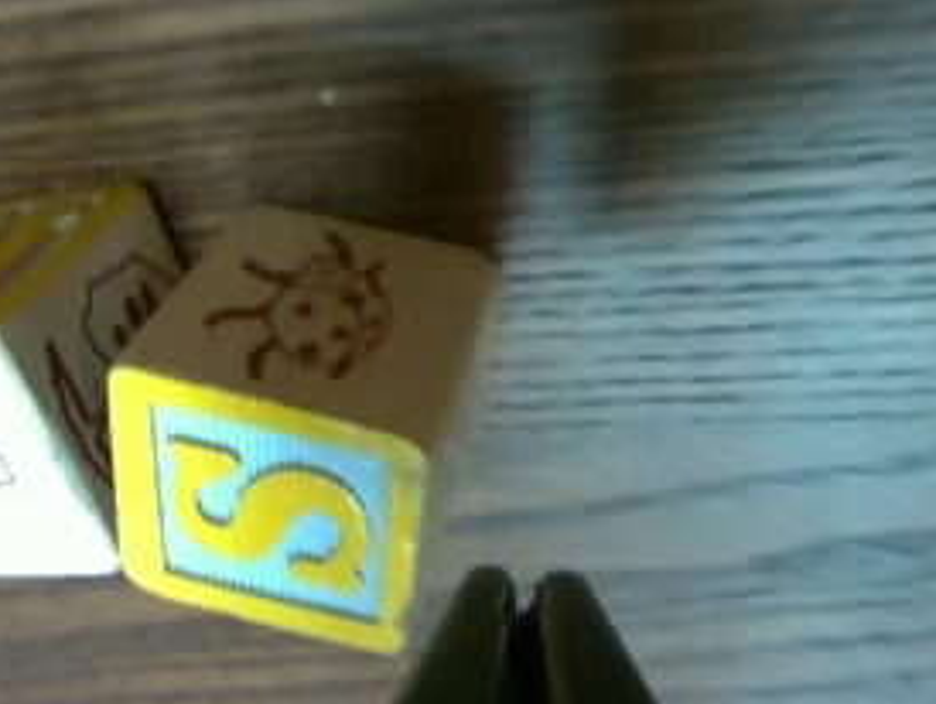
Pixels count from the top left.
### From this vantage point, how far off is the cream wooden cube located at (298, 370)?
Estimated at 3.9 in.

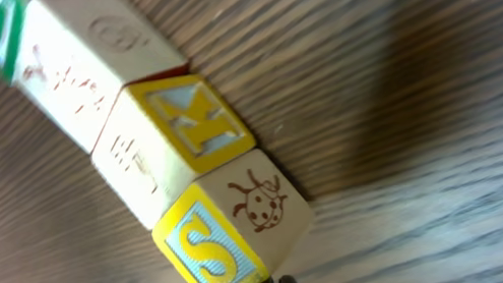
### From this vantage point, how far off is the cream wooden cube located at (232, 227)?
Estimated at 3.5 in.

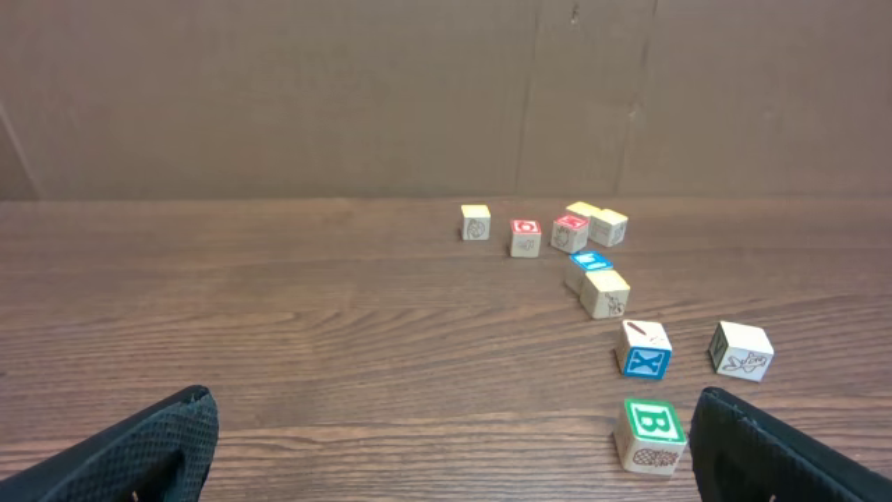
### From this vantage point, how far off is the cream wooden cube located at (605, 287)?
Estimated at 15.2 in.

